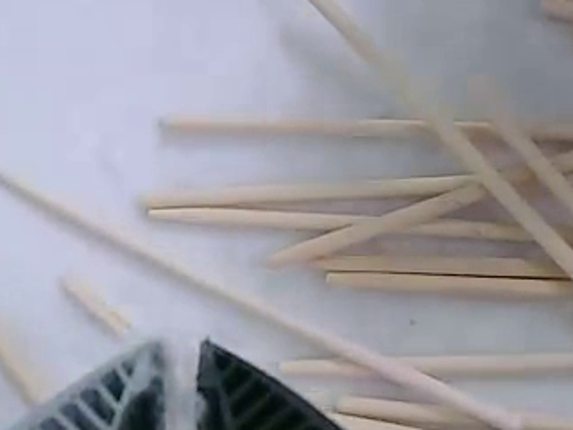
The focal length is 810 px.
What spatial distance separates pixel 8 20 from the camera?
25.2cm

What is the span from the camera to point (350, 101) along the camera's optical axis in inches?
9.38

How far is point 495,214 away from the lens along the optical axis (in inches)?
9.04

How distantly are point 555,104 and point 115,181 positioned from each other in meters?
0.126

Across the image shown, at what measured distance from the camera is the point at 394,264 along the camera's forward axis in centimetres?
22.9

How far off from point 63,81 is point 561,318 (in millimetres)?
159

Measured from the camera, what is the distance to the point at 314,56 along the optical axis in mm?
241

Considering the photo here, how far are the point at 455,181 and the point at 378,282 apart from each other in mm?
35

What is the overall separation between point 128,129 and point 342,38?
6.9cm

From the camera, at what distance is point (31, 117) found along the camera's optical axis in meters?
0.248

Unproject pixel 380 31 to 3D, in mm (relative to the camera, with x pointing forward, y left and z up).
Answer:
(239, -27, 53)

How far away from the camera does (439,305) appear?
229mm

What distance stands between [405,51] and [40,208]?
0.118 metres

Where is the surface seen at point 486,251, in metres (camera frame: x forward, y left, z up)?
(0.229, -0.054, -0.010)

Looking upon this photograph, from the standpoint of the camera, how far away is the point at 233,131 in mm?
240

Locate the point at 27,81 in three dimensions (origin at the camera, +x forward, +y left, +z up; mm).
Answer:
(249, 81, 42)

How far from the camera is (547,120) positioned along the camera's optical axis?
0.232 m
